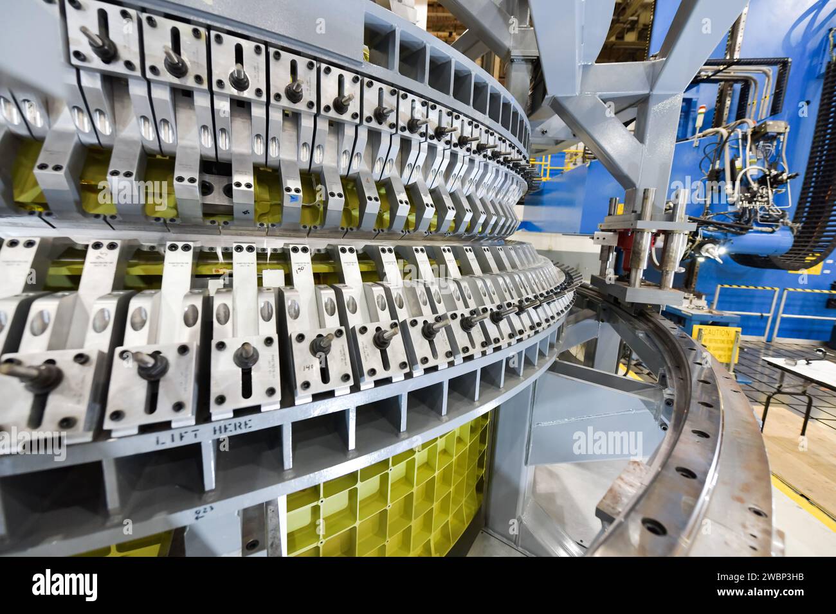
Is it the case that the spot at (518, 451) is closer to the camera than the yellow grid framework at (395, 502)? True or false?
False

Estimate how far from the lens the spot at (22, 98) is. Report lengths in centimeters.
120.0 cm from the camera.

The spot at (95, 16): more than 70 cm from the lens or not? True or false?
True

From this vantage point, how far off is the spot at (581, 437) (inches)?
Depth: 85.6 in.

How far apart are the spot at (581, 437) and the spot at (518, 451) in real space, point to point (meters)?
It's about 0.355 m.

